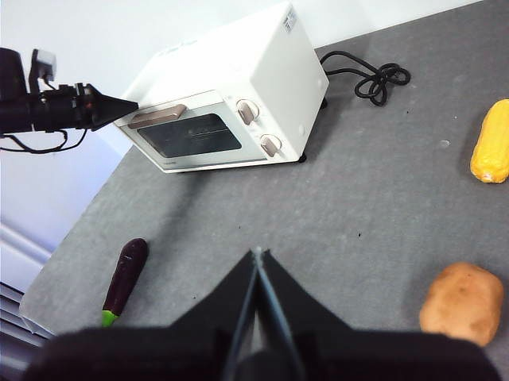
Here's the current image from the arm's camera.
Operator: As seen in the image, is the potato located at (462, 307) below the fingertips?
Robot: Yes.
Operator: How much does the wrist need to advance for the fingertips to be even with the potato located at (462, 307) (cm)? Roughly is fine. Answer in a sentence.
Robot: Along where the gripper points, the separation between its tips and the potato located at (462, 307) is 15 cm.
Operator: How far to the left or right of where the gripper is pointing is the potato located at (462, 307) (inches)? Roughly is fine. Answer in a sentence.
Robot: The horizontal offset in the image from the tool tip to the potato located at (462, 307) is 7 in to the right.
